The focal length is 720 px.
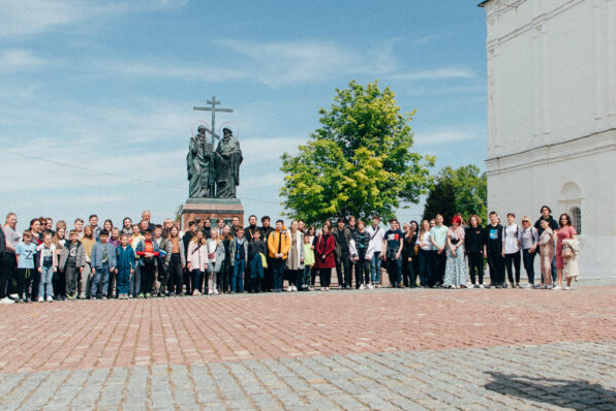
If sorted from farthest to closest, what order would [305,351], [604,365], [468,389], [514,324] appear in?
[514,324]
[305,351]
[604,365]
[468,389]

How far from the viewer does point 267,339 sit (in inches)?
306

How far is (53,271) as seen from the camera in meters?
17.2

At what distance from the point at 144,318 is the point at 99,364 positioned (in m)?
4.79

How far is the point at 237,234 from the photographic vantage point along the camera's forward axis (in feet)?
61.9

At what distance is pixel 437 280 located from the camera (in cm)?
1920

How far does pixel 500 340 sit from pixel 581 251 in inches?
925

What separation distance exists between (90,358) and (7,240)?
32.2 ft

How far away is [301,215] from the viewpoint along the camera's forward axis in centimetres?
4197

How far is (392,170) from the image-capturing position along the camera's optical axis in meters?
42.5

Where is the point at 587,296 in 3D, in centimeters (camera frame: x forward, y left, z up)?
(1358, -543, -178)

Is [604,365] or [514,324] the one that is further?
[514,324]

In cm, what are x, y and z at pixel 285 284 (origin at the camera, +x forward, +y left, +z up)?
(2078, 62, -228)

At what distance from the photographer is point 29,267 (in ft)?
54.3

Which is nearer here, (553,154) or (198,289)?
(198,289)

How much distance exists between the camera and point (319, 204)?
4066 centimetres

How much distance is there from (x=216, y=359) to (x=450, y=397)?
2530 mm

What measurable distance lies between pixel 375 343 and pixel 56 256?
1191 cm

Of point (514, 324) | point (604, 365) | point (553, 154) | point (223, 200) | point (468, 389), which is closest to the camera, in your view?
point (468, 389)

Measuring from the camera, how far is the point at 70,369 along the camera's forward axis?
6.10 m

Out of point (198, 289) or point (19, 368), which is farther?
point (198, 289)

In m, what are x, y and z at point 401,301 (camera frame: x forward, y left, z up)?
(13.48, -1.77, -1.81)

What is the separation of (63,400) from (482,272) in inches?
607
